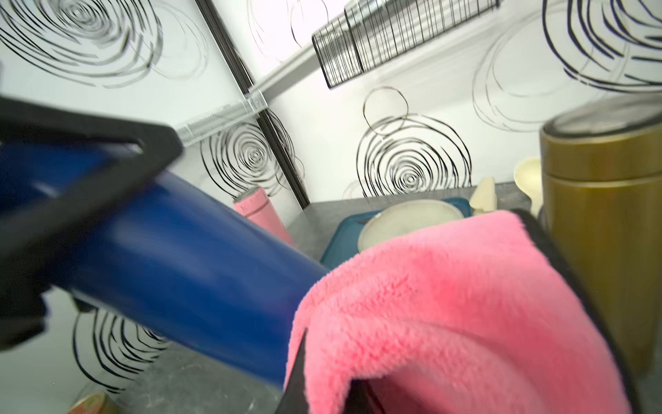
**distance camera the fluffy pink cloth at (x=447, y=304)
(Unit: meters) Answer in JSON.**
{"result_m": 0.068}

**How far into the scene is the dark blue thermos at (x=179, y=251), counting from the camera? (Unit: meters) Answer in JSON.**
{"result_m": 0.098}

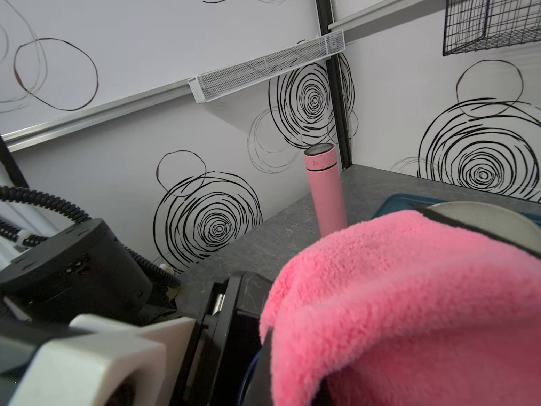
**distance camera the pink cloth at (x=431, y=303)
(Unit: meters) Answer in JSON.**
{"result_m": 0.058}

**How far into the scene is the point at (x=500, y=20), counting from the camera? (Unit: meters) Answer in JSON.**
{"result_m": 0.405}

